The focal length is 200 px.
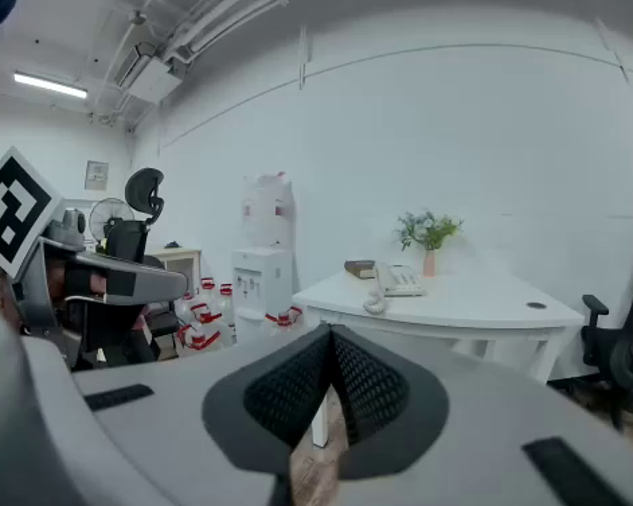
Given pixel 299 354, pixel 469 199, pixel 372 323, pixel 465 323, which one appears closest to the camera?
pixel 299 354

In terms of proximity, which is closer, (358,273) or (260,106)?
(358,273)

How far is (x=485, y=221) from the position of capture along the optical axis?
33.13 inches

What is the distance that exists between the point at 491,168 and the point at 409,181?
45.6cm

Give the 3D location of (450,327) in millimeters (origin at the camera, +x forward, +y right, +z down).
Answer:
(487, 366, 215)

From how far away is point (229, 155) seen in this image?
1.721m

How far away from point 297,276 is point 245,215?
0.543m

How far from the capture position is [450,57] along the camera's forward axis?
2.494ft

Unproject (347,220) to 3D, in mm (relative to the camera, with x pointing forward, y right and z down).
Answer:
(1217, 188, -200)

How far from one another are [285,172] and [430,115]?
1043 millimetres

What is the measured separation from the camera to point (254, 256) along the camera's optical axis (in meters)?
1.201

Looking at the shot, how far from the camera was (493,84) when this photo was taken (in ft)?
2.225

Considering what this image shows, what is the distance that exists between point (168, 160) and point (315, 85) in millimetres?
2457

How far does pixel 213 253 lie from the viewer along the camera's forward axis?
192.6 centimetres

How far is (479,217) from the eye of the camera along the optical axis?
0.857m

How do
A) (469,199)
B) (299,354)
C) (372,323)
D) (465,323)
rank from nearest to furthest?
(299,354), (465,323), (372,323), (469,199)

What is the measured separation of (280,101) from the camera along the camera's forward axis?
1.396 m

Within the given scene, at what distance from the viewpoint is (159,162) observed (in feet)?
8.542

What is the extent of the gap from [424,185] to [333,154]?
0.600 meters

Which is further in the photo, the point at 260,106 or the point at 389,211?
the point at 260,106

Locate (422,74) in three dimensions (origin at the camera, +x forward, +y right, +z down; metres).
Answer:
(0.871, 0.648, -1.080)

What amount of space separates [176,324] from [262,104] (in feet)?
6.122

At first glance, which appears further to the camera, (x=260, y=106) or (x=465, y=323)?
(x=260, y=106)
